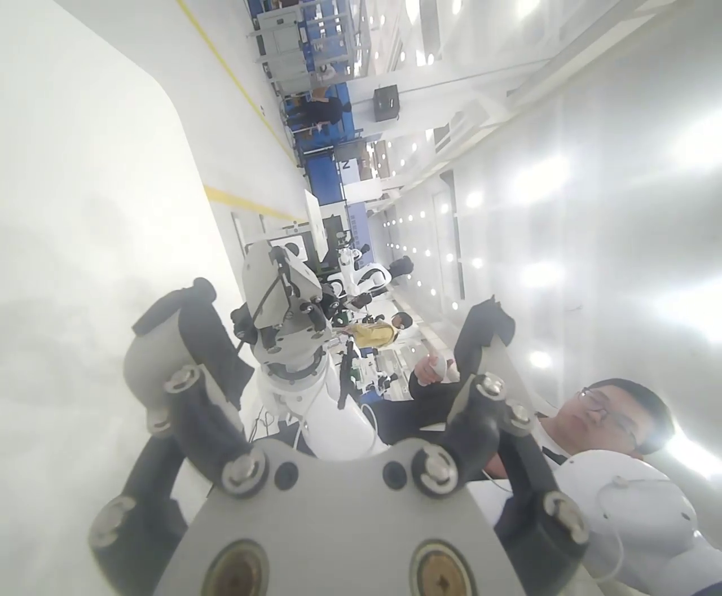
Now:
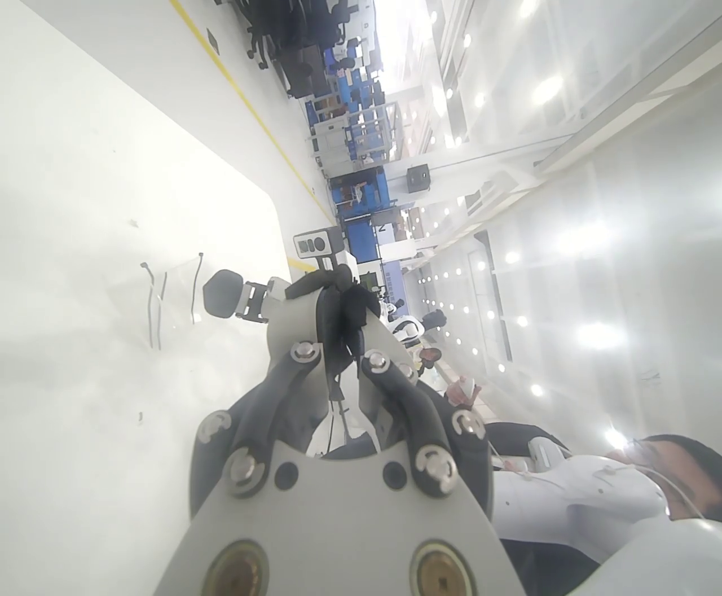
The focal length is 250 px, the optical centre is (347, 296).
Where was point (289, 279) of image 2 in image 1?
[216, 228]
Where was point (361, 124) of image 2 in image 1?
[318, 20]
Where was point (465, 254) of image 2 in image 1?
[430, 195]
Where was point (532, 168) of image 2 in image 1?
[504, 98]
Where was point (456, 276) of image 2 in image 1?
[420, 219]
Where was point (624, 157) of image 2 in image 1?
[595, 90]
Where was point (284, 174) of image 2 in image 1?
[218, 83]
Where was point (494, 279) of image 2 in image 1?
[455, 222]
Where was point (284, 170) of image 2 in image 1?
[217, 77]
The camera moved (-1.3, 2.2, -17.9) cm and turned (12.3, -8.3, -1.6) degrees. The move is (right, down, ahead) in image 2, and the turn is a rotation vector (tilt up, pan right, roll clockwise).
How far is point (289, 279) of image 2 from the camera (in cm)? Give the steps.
In image 1: (216, 228)
Lens distortion: small
Corrected for the turn = (216, 228) rotated by (-12.3, 8.3, 1.6) degrees = (264, 283)
Disparity in x = 264 - 289 = -25 px
Pixels from centre = 264 - 347 = -83 px
Depth = (focal length * move right - pixels from centre * move ahead) / disparity = (250 * (-1.3) - (-83) * (-17.9)) / (-25) = (-325 - 1485.7) / (-25) = -1810.7 / (-25) = 72.4 cm
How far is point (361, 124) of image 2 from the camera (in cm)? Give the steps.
In image 1: (318, 20)
Lens distortion: small
Corrected for the turn = (318, 20) rotated by (-12.3, 8.3, 1.6) degrees = (362, 118)
Disparity in y = 118 - 124 = -6 px, too small to triangulate
Estimated depth: about 465.3 cm
